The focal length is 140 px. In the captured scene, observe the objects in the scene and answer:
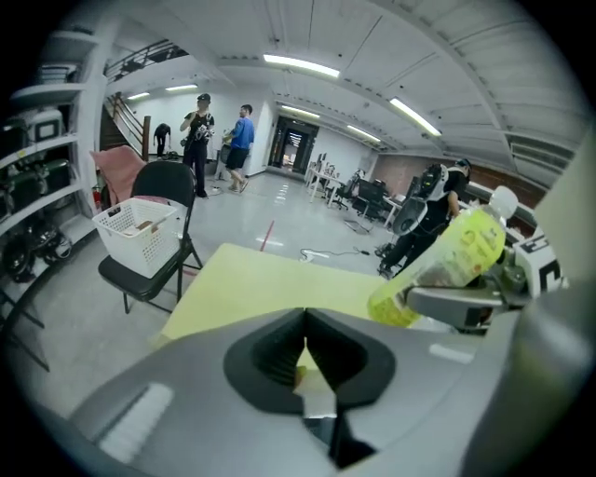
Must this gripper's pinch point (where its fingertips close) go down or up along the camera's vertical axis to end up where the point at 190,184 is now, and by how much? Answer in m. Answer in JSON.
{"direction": "up", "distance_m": 0.296}

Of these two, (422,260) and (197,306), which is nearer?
(422,260)

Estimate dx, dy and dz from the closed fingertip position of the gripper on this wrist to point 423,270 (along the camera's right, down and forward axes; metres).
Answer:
(0.120, -0.019, 0.010)

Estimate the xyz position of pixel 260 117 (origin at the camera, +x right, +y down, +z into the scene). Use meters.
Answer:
(-1.187, -3.384, 3.123)

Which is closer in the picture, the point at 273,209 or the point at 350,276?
the point at 350,276

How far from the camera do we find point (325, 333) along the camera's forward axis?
8.1cm

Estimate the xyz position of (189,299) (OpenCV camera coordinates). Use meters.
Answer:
(-0.382, 0.206, 0.376)

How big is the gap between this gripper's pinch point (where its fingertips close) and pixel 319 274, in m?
0.601

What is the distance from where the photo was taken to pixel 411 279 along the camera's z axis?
0.130m

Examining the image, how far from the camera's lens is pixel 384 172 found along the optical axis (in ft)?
16.341

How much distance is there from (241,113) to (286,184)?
259.8cm

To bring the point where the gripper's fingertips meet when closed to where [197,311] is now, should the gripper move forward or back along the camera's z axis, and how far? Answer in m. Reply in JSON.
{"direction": "forward", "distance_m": 0.248}

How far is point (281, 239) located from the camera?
1.659 meters

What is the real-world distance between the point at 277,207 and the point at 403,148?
5253 mm

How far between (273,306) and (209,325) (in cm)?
22.0

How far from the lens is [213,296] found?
1.389ft

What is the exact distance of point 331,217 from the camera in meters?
2.896

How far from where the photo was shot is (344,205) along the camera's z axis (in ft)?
12.803

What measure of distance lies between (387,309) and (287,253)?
4.449 feet

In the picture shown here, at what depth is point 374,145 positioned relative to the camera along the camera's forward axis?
14.762 feet

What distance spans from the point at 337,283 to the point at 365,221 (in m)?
3.291

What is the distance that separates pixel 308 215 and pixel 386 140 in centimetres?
441.9

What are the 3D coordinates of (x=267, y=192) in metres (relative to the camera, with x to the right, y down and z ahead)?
(-0.820, -1.085, 3.151)

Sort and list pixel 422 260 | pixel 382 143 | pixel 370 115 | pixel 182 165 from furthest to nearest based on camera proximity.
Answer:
pixel 382 143 → pixel 370 115 → pixel 182 165 → pixel 422 260

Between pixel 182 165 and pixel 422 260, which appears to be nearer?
pixel 422 260

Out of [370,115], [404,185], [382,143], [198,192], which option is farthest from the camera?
[382,143]

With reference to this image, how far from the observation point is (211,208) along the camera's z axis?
1.826 metres
